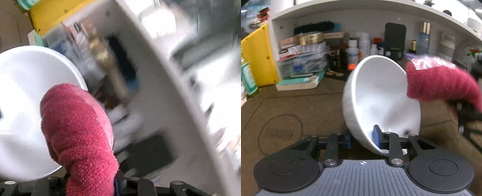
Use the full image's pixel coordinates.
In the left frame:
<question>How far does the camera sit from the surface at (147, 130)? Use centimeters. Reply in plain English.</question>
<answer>The range from the camera to the surface at (147, 130) is 43.7 centimeters.</answer>
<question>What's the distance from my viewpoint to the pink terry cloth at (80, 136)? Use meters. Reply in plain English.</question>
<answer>The pink terry cloth at (80, 136) lies at roughly 0.105 meters from the camera.</answer>
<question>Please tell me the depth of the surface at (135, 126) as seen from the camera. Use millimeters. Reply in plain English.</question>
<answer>The surface at (135, 126) is at a depth of 445 millimeters.</answer>
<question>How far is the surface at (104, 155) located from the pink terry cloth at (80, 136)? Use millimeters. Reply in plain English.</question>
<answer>The segment joining the surface at (104, 155) and the pink terry cloth at (80, 136) has a length of 17 millimeters.</answer>
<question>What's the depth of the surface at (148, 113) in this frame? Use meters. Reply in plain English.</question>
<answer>The surface at (148, 113) is at a depth of 0.456 meters.</answer>
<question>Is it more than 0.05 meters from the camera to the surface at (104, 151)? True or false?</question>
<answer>true</answer>
